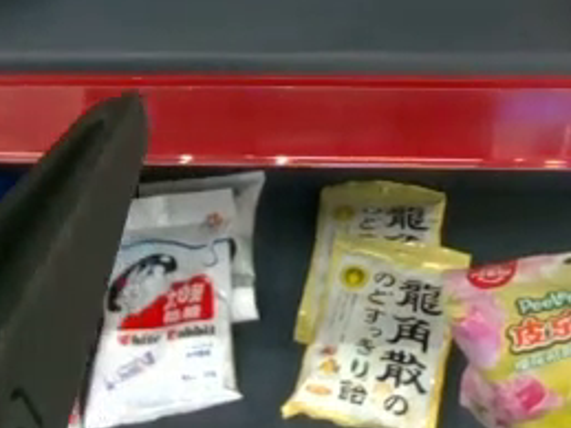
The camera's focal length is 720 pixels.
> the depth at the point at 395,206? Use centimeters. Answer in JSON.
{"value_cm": 76.6}
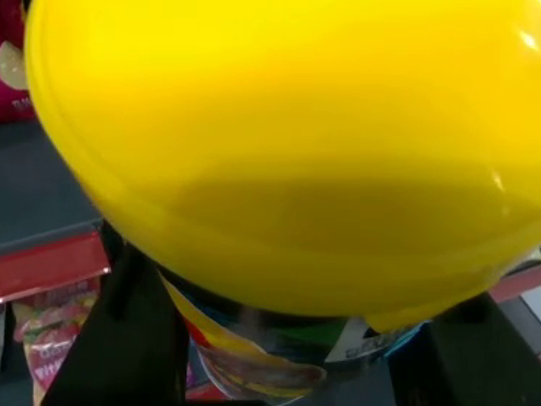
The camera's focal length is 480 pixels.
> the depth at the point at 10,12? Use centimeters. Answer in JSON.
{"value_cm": 46.7}
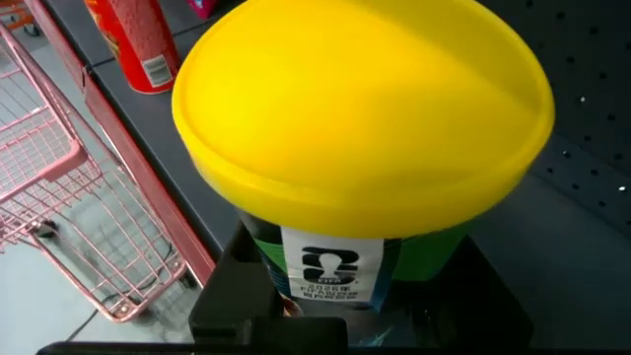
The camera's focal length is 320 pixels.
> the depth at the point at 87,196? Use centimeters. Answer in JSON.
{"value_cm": 126.2}
